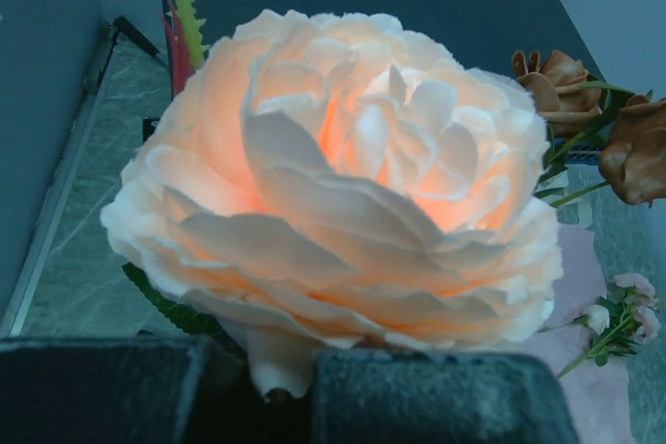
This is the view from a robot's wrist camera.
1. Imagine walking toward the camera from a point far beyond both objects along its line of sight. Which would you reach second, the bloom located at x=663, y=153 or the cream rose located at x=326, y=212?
The cream rose
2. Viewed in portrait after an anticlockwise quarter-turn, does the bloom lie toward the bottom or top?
Top
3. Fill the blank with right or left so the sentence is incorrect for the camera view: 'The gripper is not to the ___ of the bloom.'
Left
